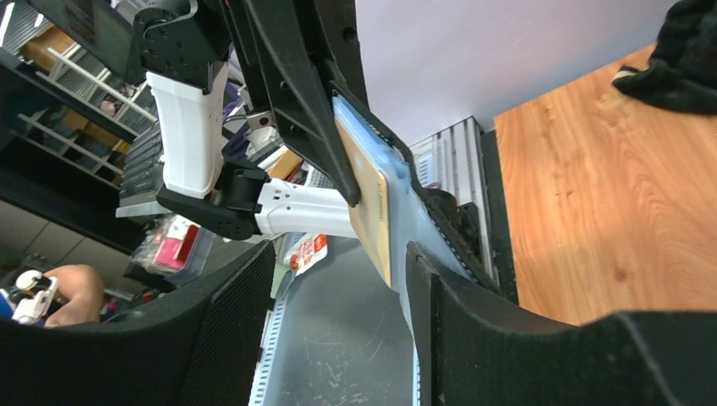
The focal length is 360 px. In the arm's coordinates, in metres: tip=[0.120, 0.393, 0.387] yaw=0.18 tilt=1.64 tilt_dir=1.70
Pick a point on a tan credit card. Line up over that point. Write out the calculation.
Tan credit card: pixel (369, 213)
Where the gripper would land: below the picture
Offset right in the picture ≈ 0.003 m
Offset up in the picture ≈ 0.029 m
Picture right, in the arm's axes = (cos(yaw), sin(yaw)) = (cos(0.18), sin(0.18)) = (0.984, 0.179)
Picture up, in the arm's axes = (-sin(yaw), cos(yaw)) = (-0.179, 0.984)
Move = offset right · picture right + offset up · picture up = 0.003 · (0.984, 0.179) + 0.029 · (-0.179, 0.984) = (-0.002, 0.029) m
New position = tip + move = (0.120, 0.393) + (-0.002, 0.029) = (0.118, 0.422) m
Distance to move = √((-0.002)² + 0.029²) = 0.029 m
Lined up before moving (within 0.02 m)? 0.029 ≥ 0.02, so no
